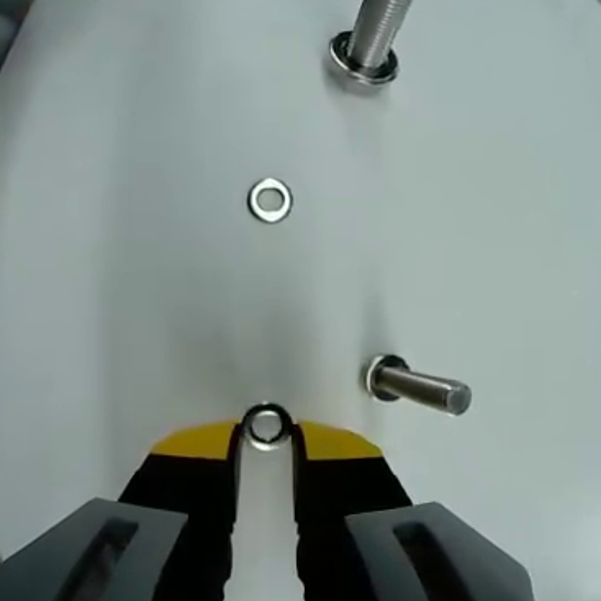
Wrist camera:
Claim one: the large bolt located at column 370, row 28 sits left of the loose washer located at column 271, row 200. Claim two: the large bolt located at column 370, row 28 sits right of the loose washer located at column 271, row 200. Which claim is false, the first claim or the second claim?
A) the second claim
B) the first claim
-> B
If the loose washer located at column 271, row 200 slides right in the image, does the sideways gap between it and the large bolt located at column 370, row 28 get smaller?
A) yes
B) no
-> A
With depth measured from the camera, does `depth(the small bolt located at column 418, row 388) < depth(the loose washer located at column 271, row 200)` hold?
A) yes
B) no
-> A
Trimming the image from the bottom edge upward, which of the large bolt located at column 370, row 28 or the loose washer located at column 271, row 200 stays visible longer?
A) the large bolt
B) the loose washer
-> A
